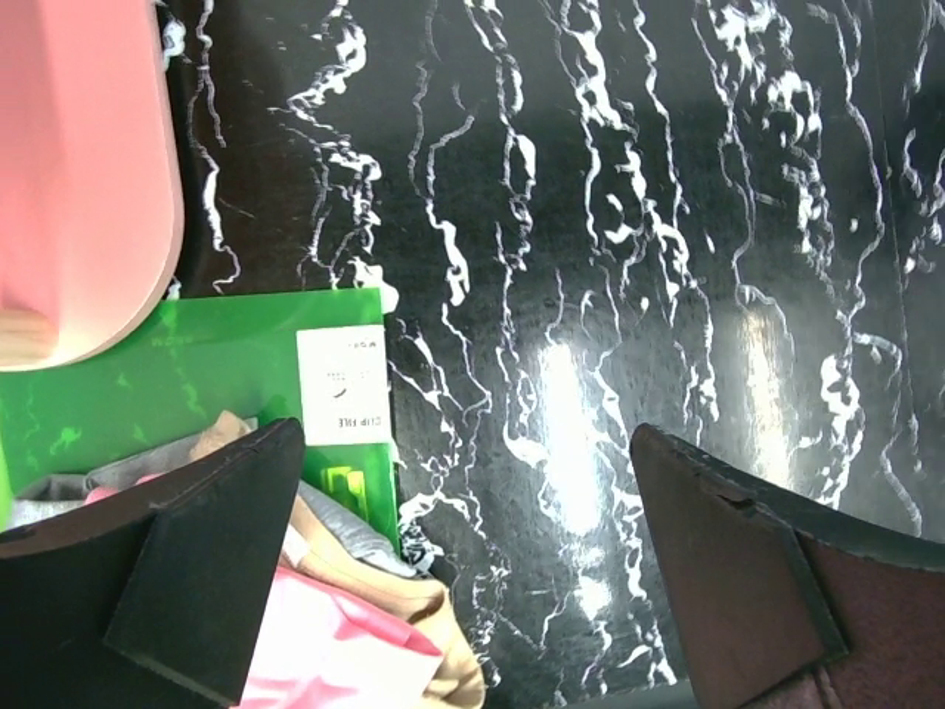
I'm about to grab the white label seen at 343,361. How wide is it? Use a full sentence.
In reality, the white label seen at 343,361 is 5.2 cm wide.

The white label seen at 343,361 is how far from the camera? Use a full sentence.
From the viewpoint of this photo, the white label seen at 343,361 is 34.7 cm away.

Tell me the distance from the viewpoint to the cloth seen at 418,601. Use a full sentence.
The cloth seen at 418,601 has a depth from the camera of 33.3 cm.

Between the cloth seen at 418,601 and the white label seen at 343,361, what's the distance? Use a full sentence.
The 3D distance between the cloth seen at 418,601 and the white label seen at 343,361 comes to 14.8 cm.

